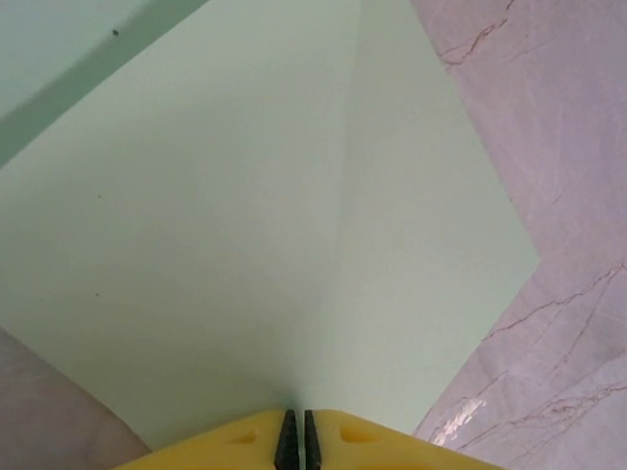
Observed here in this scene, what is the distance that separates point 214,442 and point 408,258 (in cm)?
5.6

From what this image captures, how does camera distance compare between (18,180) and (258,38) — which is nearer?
(18,180)

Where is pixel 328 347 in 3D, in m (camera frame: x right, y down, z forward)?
(0.003, 0.022, 0.099)

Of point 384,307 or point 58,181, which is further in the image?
point 384,307

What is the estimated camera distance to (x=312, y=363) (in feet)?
0.320

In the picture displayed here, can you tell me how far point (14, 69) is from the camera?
70 mm

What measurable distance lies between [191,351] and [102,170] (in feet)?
0.106

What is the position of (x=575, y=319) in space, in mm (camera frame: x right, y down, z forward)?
(73, 24, 144)

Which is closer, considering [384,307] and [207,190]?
[207,190]

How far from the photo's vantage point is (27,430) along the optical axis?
0.071m

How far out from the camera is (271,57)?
9.2 centimetres

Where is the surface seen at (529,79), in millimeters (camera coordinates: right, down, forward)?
(55, -40, 132)

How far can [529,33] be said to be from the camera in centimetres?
13.2

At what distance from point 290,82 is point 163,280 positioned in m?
0.043

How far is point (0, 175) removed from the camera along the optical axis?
68 mm

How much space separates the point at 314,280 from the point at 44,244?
4.7 cm

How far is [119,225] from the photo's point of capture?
77 mm

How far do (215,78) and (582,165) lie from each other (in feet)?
0.358

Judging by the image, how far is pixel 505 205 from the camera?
0.416ft

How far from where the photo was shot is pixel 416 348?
112mm
